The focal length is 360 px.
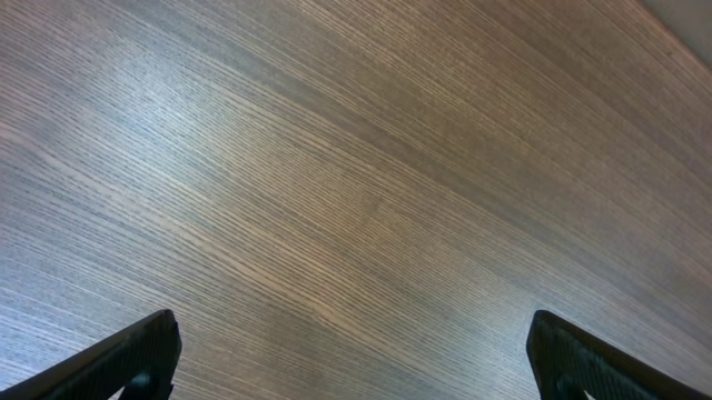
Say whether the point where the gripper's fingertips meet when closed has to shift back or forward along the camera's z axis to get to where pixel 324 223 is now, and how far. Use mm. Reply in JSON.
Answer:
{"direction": "forward", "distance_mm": 164}

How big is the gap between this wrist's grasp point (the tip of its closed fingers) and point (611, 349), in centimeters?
5.7

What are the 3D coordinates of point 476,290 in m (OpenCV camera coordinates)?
(0.097, 0.072, 0.290)

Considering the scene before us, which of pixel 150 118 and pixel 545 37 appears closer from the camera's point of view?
pixel 150 118

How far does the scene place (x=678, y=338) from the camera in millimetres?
343

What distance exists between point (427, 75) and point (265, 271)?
0.19 meters

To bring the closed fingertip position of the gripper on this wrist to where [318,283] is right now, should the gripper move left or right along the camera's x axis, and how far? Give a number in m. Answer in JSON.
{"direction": "left", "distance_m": 0.026}

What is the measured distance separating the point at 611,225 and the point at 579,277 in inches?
2.25

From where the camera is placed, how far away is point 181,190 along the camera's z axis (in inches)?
9.32

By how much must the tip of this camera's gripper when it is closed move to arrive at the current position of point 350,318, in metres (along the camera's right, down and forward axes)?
(-0.003, 0.053, 0.170)

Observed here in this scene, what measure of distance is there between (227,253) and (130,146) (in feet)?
0.30

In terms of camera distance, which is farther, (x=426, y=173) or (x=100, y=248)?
(x=426, y=173)

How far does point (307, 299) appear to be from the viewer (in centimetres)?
25.7

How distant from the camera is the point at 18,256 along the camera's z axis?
0.707 ft

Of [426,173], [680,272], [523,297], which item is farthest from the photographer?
[680,272]

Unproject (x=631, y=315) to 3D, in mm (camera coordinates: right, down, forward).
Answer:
(253, 105, 329)

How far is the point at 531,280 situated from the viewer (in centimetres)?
30.2

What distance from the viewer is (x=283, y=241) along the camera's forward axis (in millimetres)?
253

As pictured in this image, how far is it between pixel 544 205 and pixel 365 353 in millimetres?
192

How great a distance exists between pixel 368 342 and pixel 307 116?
172 mm

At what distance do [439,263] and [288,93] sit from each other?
170 millimetres

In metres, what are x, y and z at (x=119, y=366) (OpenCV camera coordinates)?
(-0.048, 0.033, 0.072)

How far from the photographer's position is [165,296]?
0.23m

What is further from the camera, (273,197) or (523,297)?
(523,297)

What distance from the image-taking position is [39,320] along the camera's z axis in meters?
0.22

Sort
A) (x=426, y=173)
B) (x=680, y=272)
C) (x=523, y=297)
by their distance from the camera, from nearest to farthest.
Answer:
(x=426, y=173) → (x=523, y=297) → (x=680, y=272)

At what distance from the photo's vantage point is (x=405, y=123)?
0.898 ft
